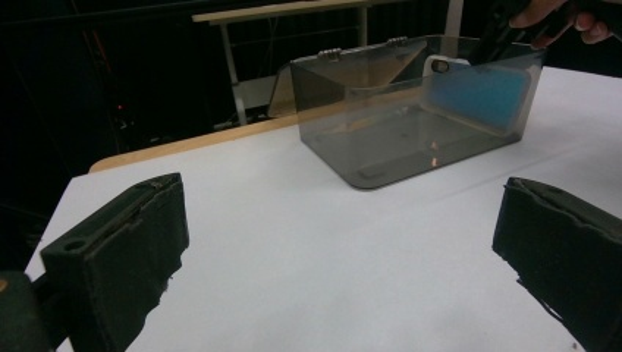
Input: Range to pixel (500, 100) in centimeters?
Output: around 31.9 cm
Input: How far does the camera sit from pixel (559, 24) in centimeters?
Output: around 30.7 cm
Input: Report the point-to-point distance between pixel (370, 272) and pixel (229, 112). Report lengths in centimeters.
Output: around 169.1 cm
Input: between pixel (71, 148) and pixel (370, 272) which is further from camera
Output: pixel (71, 148)
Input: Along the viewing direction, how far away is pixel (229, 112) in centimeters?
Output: around 178.0 cm
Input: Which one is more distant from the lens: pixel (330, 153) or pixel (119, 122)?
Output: pixel (119, 122)
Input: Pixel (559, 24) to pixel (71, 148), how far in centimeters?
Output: around 147.7 cm
